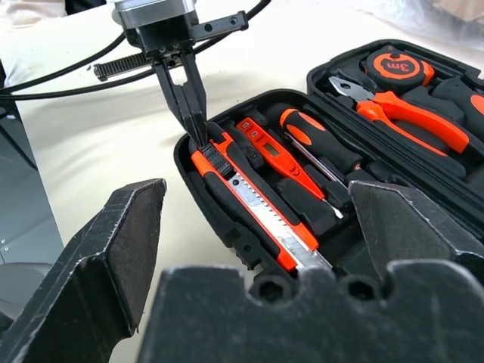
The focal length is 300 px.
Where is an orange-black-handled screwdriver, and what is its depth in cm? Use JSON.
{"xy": [305, 128], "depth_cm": 25.4}
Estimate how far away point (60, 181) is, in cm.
27.0
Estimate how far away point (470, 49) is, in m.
0.329
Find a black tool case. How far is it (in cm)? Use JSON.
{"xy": [392, 160], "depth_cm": 22.5}
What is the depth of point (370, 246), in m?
0.090
